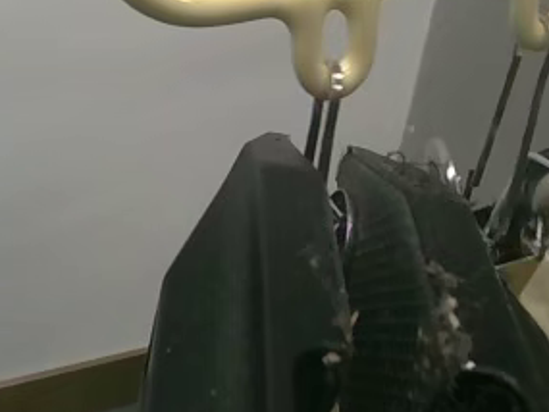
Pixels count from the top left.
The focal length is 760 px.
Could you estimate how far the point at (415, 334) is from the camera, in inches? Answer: 2.7in
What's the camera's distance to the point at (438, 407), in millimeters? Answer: 67mm
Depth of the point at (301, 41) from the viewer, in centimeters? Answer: 11.5cm
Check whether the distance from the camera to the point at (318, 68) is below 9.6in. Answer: yes
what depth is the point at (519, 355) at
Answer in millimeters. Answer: 67mm
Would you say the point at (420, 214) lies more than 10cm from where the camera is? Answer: no
